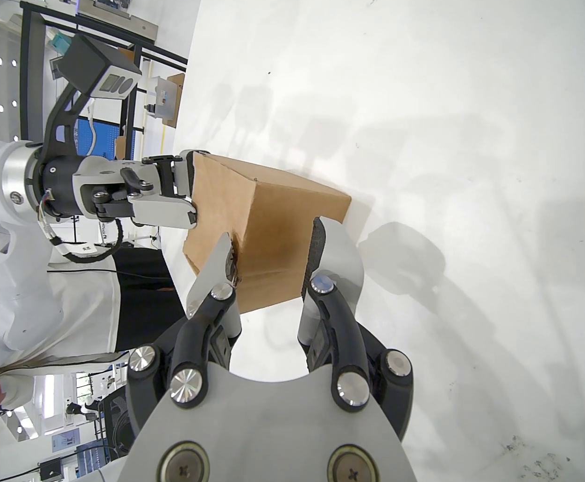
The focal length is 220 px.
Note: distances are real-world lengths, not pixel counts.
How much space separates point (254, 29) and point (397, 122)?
21.8 centimetres

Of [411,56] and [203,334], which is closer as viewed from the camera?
[203,334]

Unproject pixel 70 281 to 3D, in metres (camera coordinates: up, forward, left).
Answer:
(-0.111, 0.558, 0.604)

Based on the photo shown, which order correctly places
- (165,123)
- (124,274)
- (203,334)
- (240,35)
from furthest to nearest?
(165,123) > (124,274) > (240,35) > (203,334)

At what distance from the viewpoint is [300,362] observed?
0.648 ft

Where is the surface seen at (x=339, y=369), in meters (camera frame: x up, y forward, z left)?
(-0.035, 0.063, -0.012)

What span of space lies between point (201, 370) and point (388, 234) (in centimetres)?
11.9

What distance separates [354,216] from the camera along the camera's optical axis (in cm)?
15.4

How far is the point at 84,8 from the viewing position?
237.8 cm

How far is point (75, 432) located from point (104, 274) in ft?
15.059

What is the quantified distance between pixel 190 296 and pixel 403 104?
0.150 metres

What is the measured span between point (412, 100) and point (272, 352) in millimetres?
236

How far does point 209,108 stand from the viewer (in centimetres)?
31.4

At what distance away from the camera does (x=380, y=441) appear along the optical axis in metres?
0.050

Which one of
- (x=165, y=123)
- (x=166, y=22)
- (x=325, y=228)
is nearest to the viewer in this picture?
(x=325, y=228)

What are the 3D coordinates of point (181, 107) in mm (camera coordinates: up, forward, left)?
(261, 407, 219)

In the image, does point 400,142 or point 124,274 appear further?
point 124,274

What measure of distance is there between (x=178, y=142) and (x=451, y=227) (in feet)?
1.569

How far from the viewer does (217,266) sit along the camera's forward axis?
0.102 meters

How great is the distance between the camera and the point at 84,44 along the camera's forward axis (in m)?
0.130

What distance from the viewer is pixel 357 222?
153 millimetres

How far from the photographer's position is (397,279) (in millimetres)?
135

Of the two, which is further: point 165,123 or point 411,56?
point 165,123
